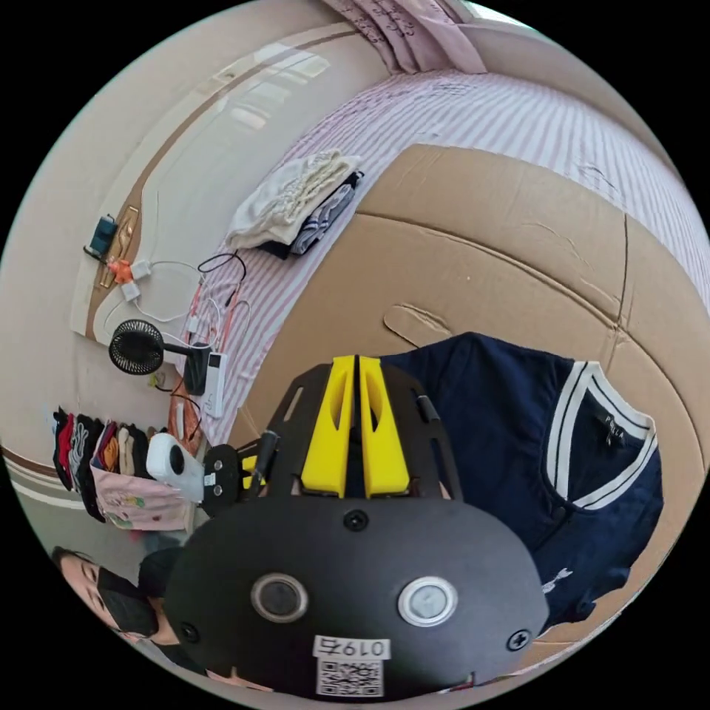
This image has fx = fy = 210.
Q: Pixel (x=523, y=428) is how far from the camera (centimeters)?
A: 36 centimeters.
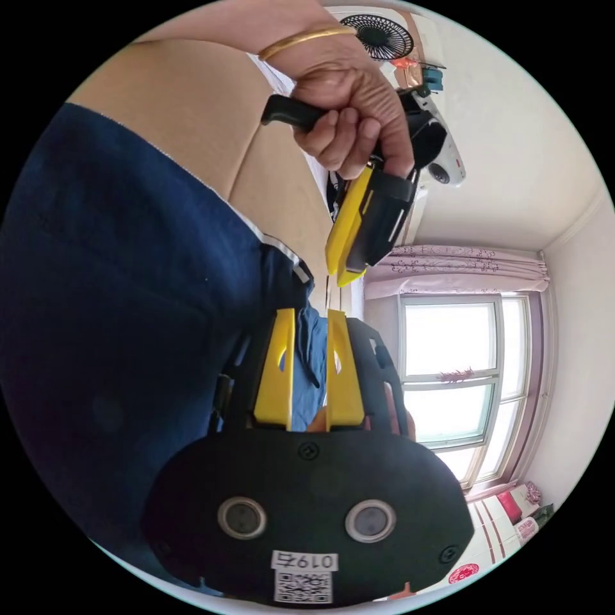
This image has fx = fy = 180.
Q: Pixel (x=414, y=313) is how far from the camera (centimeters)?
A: 369 centimeters.
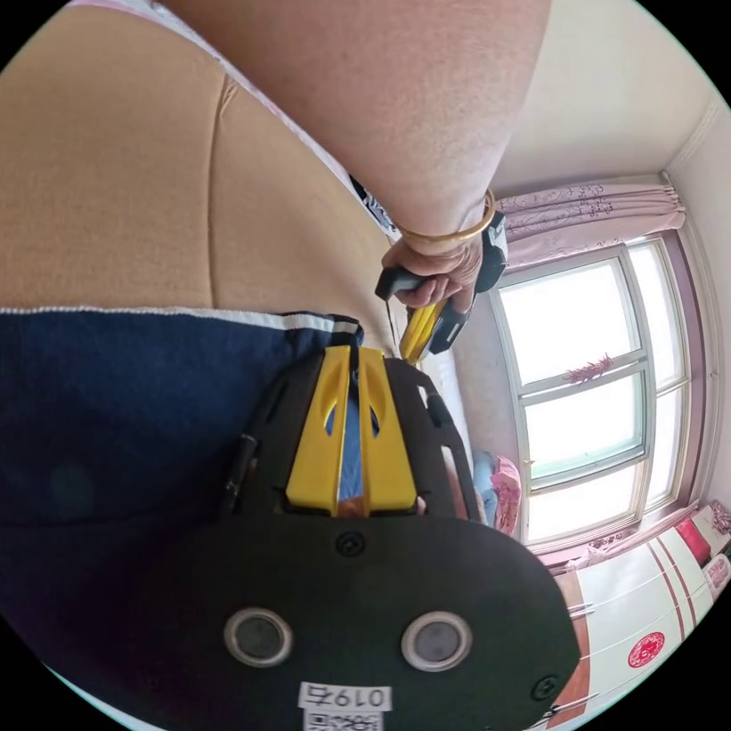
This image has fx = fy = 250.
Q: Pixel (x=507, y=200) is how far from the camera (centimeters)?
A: 274 centimeters.
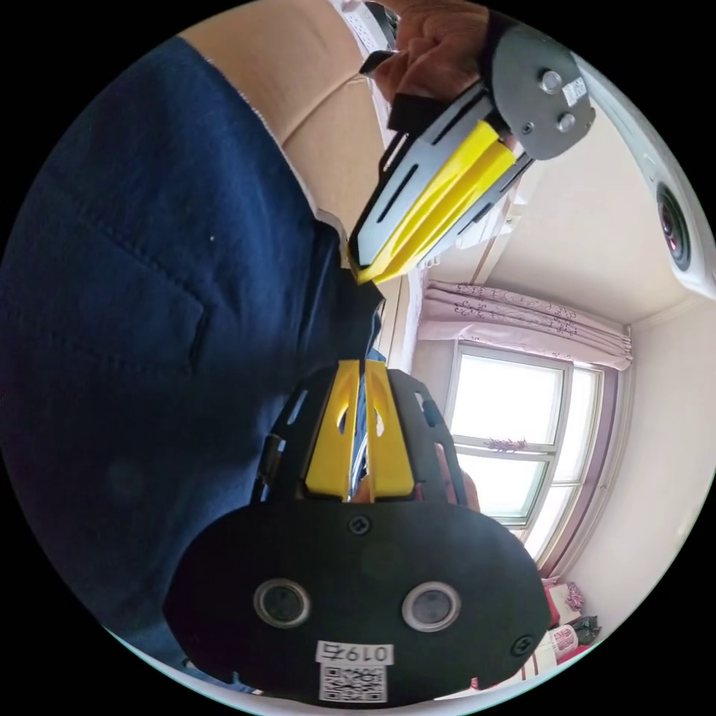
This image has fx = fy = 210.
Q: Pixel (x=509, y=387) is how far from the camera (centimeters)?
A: 355 centimeters.
